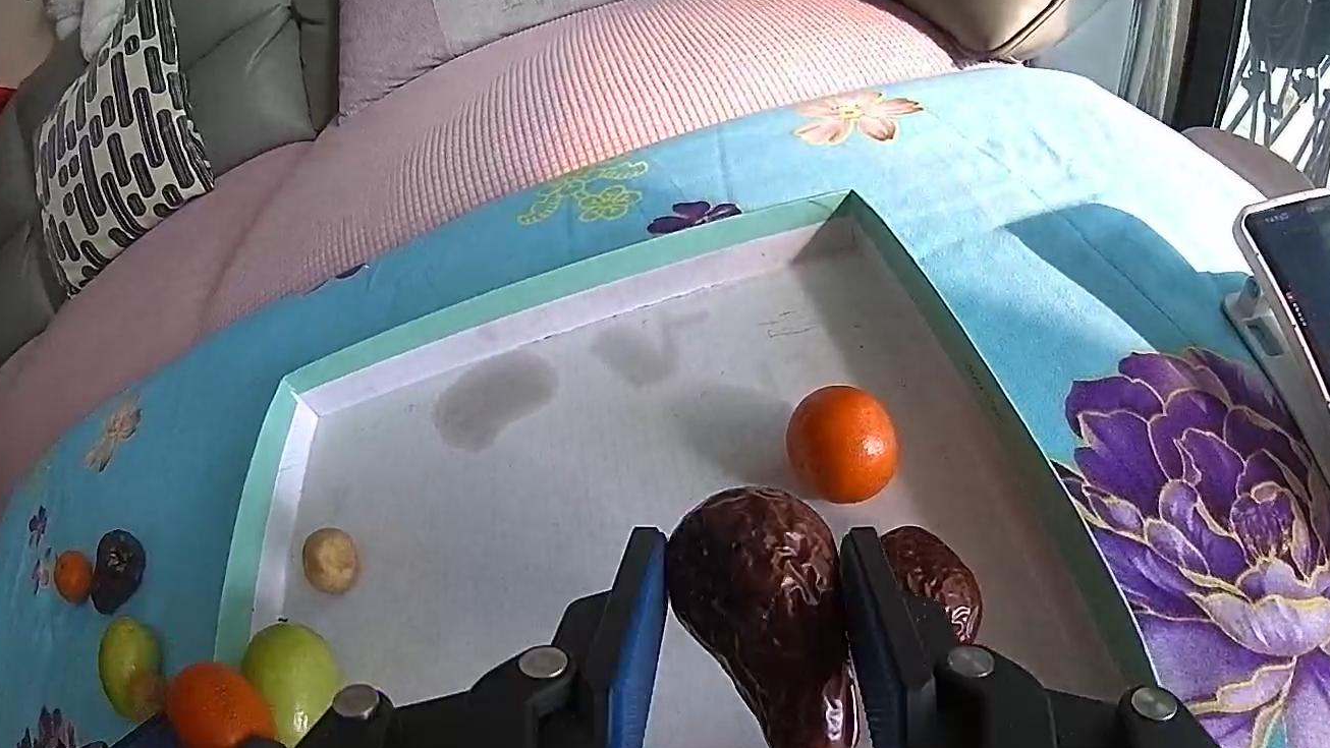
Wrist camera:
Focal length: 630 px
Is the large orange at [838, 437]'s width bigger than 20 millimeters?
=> Yes
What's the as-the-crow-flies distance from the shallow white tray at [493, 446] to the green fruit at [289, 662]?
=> Best guess: 118 millimeters.
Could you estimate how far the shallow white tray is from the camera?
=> Estimated at 234 millimeters.
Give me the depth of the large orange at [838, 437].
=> Estimated at 175 millimeters.
